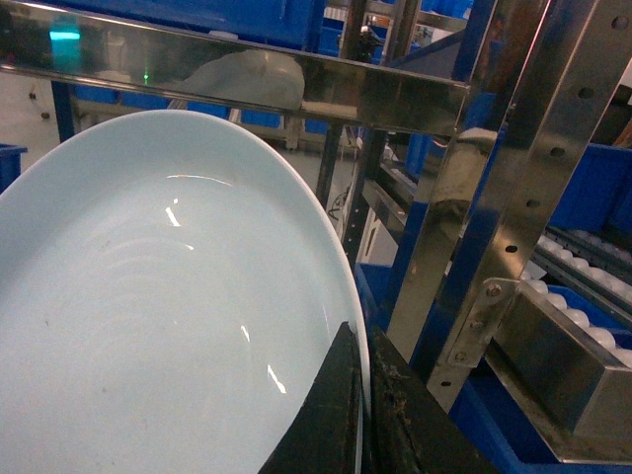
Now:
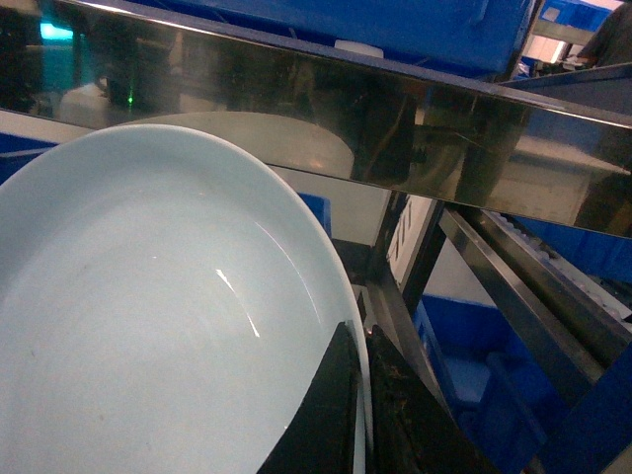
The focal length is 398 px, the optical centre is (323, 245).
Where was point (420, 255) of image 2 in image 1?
[350, 223]
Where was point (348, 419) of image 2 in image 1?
on the gripper
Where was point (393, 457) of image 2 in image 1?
on the gripper
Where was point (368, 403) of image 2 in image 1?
on the gripper
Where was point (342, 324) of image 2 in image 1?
on the gripper
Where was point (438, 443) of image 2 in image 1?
on the gripper
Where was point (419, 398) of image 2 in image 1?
on the gripper
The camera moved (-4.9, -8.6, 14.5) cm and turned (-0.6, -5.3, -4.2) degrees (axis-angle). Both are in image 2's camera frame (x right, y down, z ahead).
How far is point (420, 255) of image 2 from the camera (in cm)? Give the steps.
Same point in image 1: (350, 223)
Lens distortion: small
Without the rotation = (350, 223) rotated by (0.6, 5.3, 4.2) degrees = (389, 222)
Disparity in y = 222 − 255 = -33 px
Pixels from centre = 222 − 245 = -23 px
Depth = (focal length × move down − pixels from centre × move ahead) ÷ disparity = (398 × (-8.6) − (-23) × 14.5) ÷ (-33) = (-3422.8 − (-333.5)) ÷ (-33) = -3089.3 ÷ (-33) = 93.6 cm
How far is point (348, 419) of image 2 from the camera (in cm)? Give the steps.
Same point in image 1: it moves with the camera, so can't triangulate
Estimated depth ≈ 6.9 cm
